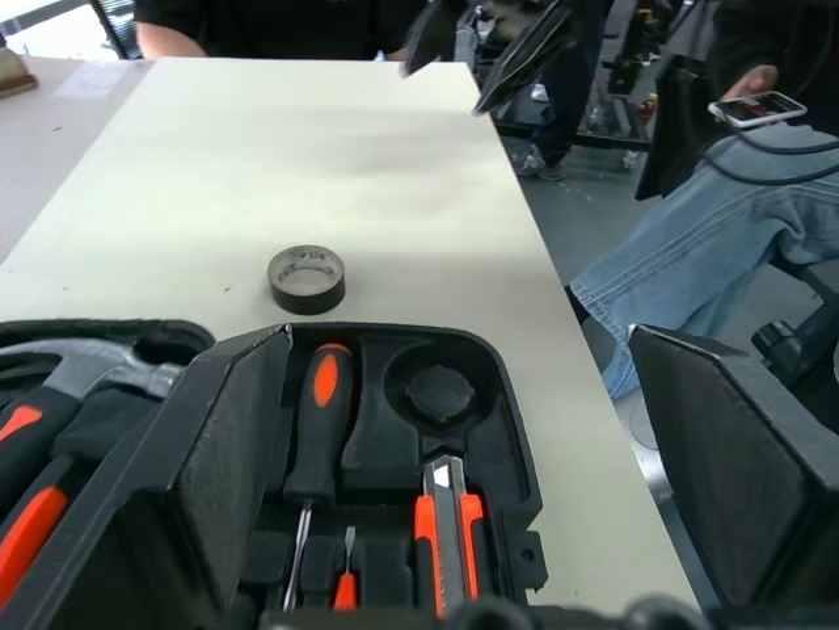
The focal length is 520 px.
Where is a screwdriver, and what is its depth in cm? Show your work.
Pixel: (316, 425)
Opposite edges: (290, 473), (333, 480)
Span in the image = √((333 − 290)² + (480 − 473)²) = 44 px
Real span ≈ 1.9 cm
Depth = focal length × real span / span in the image = 520 × 1.9 / 44 = 22.5 cm
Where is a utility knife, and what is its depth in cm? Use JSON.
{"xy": [445, 519], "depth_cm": 21.1}
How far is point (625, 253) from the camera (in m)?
0.780
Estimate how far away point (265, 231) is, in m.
0.392
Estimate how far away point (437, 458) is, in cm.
23.6
